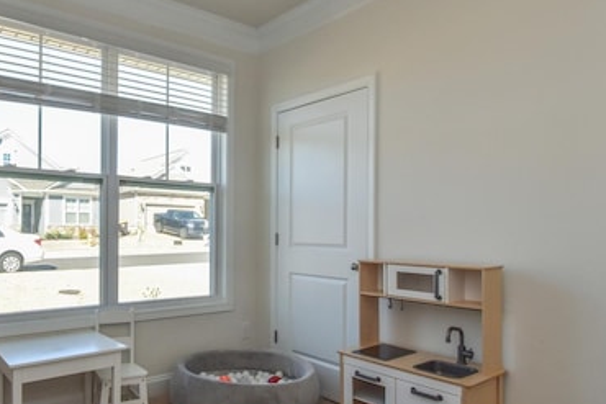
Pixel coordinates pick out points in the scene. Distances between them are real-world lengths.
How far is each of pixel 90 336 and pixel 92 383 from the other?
37 cm

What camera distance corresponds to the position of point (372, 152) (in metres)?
3.19

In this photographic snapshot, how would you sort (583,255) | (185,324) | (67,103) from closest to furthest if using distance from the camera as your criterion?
(583,255)
(67,103)
(185,324)

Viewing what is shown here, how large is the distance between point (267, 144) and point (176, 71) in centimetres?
94

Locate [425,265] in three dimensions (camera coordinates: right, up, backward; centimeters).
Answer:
(62, -35, -267)

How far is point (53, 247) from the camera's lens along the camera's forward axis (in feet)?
9.31

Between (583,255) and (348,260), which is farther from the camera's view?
(348,260)

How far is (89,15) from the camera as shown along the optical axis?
3.01m

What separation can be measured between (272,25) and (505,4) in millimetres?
1742

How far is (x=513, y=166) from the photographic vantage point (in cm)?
264

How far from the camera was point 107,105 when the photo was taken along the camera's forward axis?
10.1 ft

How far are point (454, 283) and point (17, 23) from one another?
2.94m

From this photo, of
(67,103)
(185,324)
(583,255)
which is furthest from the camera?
(185,324)

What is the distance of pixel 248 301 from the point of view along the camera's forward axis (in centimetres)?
388

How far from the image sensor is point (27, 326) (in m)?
2.64

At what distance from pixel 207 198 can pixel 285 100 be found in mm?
990

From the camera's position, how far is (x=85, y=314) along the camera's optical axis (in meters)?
2.93

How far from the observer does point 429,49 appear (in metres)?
3.00

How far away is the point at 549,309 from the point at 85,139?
112 inches

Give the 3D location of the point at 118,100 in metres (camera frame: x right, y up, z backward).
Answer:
(-1.29, 0.71, -3.15)

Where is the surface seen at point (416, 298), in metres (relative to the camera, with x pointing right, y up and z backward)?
(0.58, -0.52, -2.67)

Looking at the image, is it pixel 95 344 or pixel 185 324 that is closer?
pixel 95 344
